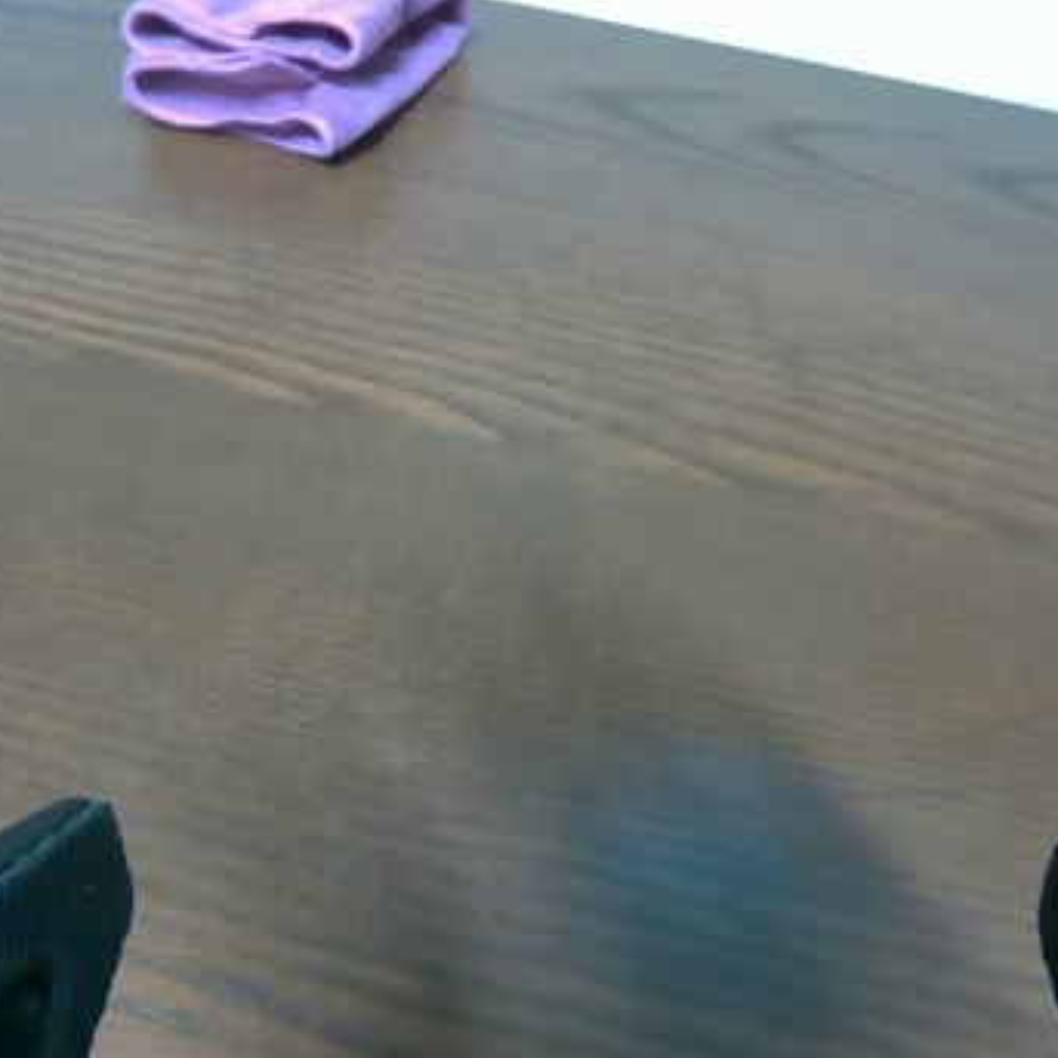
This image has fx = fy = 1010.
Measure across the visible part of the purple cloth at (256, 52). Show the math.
Physical span ≈ 14.8 cm
Opposite edges: (131, 52), (454, 52)
Span in the image = 454 - 131 = 323 px
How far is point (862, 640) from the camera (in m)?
0.286
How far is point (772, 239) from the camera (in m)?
0.425
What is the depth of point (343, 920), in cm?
21.4
